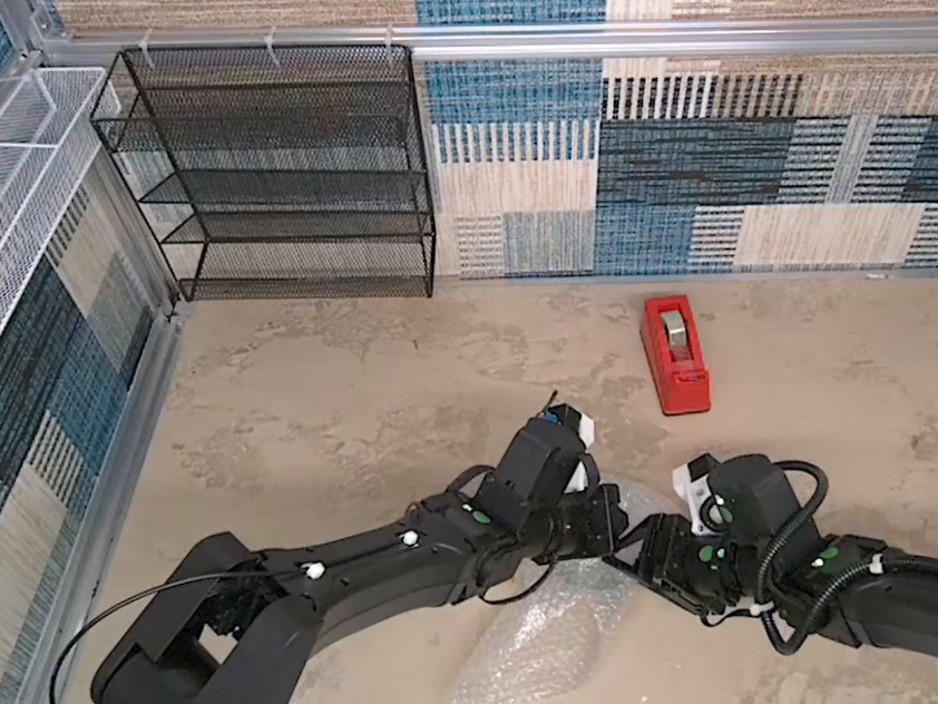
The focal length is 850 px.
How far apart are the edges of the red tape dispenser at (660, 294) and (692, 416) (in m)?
0.16
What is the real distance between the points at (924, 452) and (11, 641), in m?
1.07
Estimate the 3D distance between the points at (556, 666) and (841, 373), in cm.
54.7
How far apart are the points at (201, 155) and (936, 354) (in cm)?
101.5
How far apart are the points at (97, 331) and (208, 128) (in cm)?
30.0
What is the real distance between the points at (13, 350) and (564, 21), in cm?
70.9
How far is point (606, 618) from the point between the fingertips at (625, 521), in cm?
10.1
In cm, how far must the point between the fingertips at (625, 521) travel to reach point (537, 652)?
16.5
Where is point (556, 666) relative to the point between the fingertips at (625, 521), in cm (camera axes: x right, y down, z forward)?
-7.3, 14.8, -1.3
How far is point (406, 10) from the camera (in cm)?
94.6
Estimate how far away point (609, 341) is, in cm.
116.4
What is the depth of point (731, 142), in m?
1.10
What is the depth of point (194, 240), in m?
1.18
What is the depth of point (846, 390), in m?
1.11
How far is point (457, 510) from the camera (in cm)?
68.0
